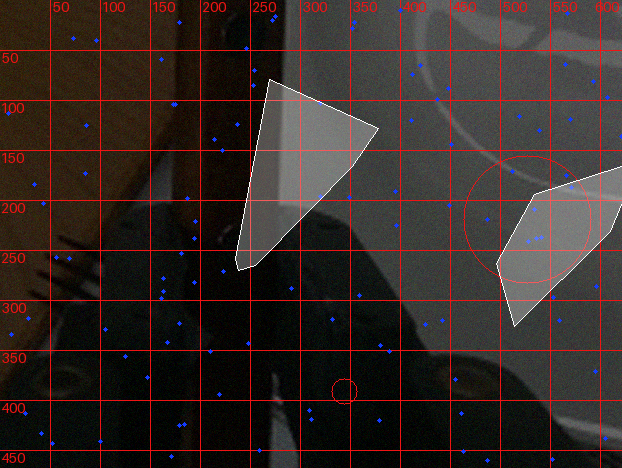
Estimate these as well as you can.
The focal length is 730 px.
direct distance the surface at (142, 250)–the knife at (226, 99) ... 22 mm
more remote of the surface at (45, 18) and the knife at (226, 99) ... the surface at (45, 18)
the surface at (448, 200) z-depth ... 180 mm
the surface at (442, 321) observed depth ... 160 mm
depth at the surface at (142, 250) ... 90 mm
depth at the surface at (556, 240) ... 179 mm
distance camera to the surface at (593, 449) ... 176 mm
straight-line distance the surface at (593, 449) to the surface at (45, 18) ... 192 mm
